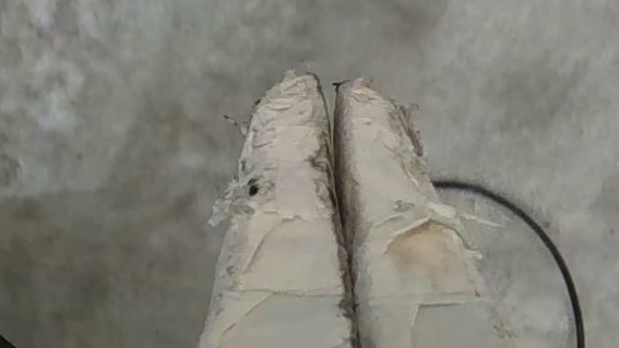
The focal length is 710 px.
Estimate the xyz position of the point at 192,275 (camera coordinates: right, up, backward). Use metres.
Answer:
(-0.099, -0.085, -0.586)

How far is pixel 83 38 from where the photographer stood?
578mm

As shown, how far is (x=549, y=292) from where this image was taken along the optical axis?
585 millimetres

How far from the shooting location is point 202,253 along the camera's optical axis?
586mm

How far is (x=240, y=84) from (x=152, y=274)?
0.576 feet

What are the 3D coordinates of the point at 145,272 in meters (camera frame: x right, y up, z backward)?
(-0.139, -0.082, -0.586)

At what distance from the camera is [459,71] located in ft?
1.894

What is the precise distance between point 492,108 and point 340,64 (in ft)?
0.424

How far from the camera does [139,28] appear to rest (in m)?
0.578

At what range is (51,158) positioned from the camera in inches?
22.95

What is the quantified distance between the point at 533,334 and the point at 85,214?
1.257ft

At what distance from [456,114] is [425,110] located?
2.6 centimetres

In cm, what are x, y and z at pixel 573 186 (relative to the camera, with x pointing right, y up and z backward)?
(21.2, -0.9, -58.1)

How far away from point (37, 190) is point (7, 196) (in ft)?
0.090

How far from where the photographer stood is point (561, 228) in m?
0.583

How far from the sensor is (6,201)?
0.585 metres

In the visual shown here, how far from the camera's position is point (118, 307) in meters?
0.588

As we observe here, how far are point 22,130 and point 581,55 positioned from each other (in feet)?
1.535
